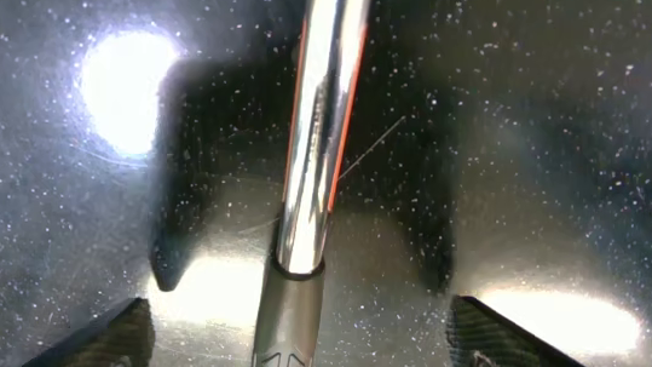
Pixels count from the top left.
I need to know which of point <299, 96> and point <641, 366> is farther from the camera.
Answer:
Point <641, 366>.
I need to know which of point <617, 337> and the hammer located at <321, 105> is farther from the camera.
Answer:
Point <617, 337>.
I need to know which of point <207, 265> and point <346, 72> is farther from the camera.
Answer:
Point <207, 265>.
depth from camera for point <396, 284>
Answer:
10.4 cm.
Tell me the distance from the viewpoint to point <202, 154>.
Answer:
8.6 cm.
